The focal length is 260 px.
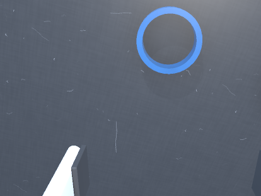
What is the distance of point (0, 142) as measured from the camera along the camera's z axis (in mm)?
481

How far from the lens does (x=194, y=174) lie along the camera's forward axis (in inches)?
18.53

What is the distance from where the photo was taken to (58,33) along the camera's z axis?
15.75 inches

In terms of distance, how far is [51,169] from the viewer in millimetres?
493

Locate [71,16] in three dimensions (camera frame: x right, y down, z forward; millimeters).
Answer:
(-84, -117, 389)

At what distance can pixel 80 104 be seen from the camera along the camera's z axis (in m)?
0.44

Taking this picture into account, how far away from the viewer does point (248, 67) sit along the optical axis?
39.0 centimetres

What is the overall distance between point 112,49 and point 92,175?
9.54 inches

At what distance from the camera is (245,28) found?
14.59 inches

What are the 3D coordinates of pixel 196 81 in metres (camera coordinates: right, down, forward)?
(0.104, -0.026, 0.407)

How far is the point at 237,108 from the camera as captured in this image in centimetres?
41.7

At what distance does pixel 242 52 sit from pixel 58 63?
282 millimetres

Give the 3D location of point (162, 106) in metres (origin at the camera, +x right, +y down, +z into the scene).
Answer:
(0.053, 0.014, 0.427)

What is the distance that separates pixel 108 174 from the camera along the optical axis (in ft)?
1.60

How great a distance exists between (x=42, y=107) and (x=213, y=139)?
0.965 ft
